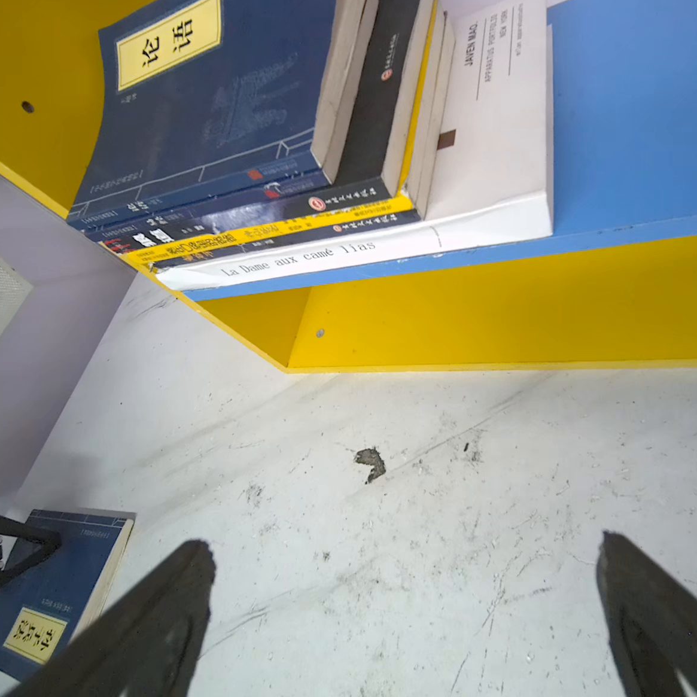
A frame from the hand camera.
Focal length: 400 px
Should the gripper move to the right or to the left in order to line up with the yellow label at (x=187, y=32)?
left

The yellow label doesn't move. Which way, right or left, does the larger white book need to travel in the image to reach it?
left

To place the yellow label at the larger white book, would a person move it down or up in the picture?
down

